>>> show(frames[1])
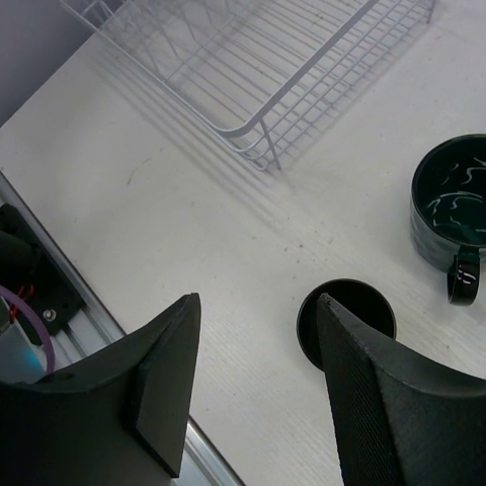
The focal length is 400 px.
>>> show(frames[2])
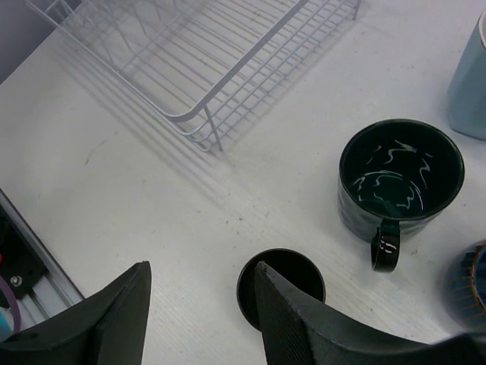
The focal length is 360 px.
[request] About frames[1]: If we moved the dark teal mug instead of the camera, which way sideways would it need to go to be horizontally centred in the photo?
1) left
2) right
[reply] 1
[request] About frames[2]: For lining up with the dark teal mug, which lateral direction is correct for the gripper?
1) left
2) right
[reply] 2
